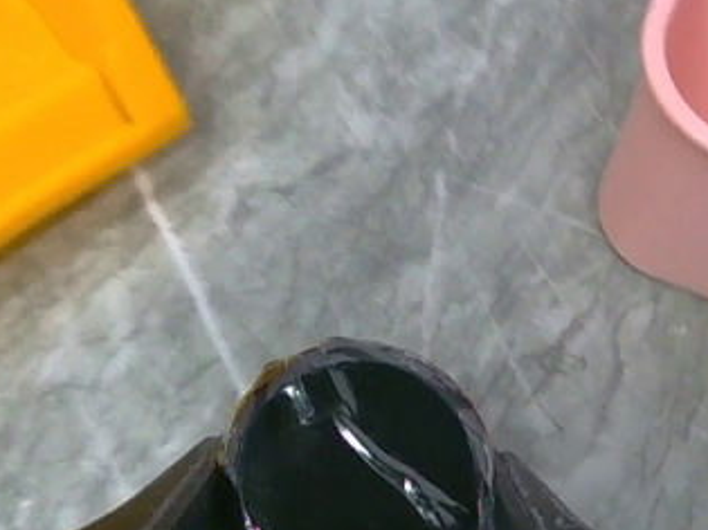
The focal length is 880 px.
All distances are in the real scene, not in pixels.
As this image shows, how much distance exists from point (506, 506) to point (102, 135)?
17.2cm

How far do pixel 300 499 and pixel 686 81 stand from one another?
18.2 centimetres

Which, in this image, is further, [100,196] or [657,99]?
[100,196]

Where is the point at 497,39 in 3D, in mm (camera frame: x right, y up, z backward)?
(48, 74, -299)

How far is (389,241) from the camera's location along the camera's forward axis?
0.270 m

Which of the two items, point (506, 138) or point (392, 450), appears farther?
point (506, 138)

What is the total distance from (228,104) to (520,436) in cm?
13.9

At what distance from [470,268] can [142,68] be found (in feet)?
0.354

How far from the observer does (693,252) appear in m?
0.235

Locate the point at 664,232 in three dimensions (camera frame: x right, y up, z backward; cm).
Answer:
(8.4, 0.9, -23.4)

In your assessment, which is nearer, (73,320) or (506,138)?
(73,320)

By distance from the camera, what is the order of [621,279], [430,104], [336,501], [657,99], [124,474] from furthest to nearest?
1. [430,104]
2. [621,279]
3. [124,474]
4. [657,99]
5. [336,501]

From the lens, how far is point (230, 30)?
30.1cm

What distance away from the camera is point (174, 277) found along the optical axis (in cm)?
26.6

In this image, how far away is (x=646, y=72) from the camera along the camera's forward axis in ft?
0.636

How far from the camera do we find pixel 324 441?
130 millimetres

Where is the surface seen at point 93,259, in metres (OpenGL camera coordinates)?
(-0.077, 0.001, -0.268)

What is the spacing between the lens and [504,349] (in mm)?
256

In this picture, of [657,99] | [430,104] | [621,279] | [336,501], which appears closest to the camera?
[336,501]

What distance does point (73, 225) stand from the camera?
27.3 centimetres

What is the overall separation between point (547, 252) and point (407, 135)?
5.8cm

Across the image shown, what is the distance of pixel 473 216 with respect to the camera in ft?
0.897
